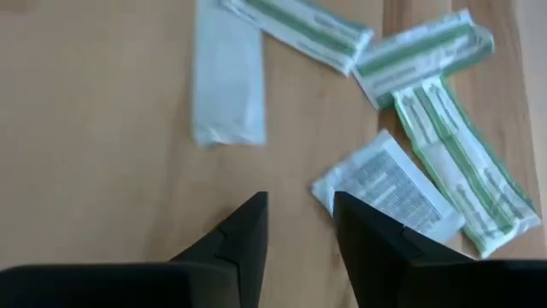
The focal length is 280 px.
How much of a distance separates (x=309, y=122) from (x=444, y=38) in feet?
0.33

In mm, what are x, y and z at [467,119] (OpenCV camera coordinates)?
(101, -19, 148)

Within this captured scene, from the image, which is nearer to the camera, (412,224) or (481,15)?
(412,224)

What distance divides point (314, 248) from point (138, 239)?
7.4 centimetres

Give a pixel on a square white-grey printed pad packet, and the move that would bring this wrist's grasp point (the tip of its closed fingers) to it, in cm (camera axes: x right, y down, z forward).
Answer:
[389,192], offset (4.2, 0.0, 2.2)

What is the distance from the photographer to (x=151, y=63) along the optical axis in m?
0.14

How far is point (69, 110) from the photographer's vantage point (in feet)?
0.41

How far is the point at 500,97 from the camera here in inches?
6.09

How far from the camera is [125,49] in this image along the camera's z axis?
0.444 ft

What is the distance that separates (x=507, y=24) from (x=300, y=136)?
15.4cm

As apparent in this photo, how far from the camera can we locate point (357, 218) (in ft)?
0.26

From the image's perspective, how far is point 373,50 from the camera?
15.2cm

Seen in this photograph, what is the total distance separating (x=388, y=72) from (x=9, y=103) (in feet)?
0.60

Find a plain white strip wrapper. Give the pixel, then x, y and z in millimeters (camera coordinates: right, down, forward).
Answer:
[227,81], at (-26, -36, 137)

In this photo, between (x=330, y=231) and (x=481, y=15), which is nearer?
(x=330, y=231)

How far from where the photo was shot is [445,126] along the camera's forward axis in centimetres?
14.4

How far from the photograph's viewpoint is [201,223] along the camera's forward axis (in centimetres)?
11.8

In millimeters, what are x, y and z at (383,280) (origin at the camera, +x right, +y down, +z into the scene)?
(25, 31, 67)

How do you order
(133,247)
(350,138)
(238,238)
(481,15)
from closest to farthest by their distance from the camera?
(238,238) < (133,247) < (350,138) < (481,15)
